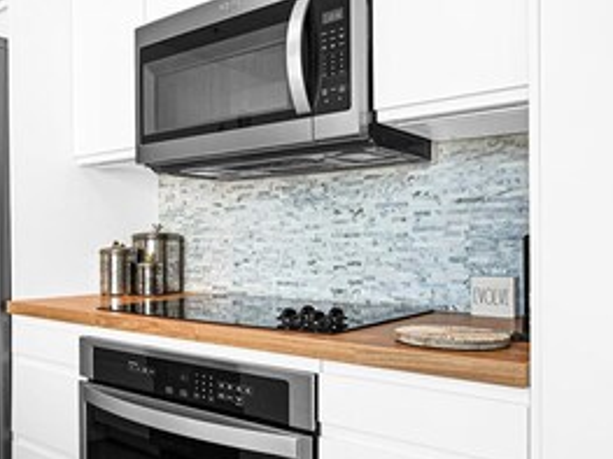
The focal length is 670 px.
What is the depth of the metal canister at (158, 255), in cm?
251.2
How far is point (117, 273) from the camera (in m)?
2.428
